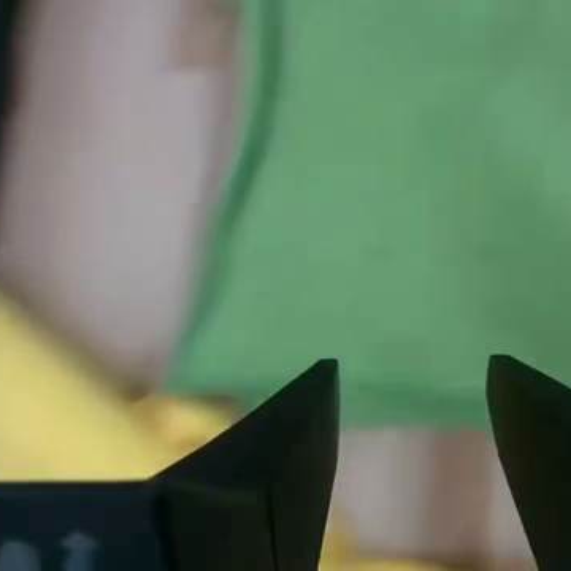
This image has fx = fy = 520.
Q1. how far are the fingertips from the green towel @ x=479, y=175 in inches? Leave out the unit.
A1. 5.0

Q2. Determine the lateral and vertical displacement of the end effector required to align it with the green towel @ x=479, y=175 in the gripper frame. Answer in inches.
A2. right: 1.5 / up: 1.1

